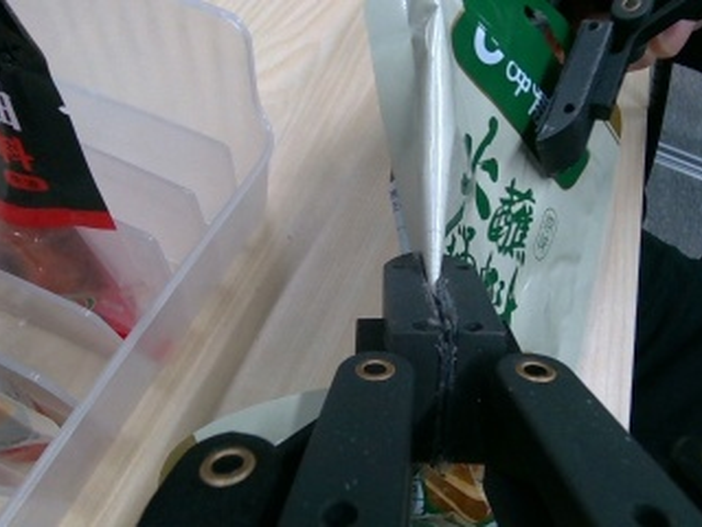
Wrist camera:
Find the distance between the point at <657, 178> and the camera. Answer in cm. About 115.8cm
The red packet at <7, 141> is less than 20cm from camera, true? Yes
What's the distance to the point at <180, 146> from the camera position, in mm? About 207mm
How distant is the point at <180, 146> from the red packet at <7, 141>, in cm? About 8.6cm
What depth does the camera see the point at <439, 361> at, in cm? About 8.0cm
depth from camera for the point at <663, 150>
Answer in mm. About 1212mm
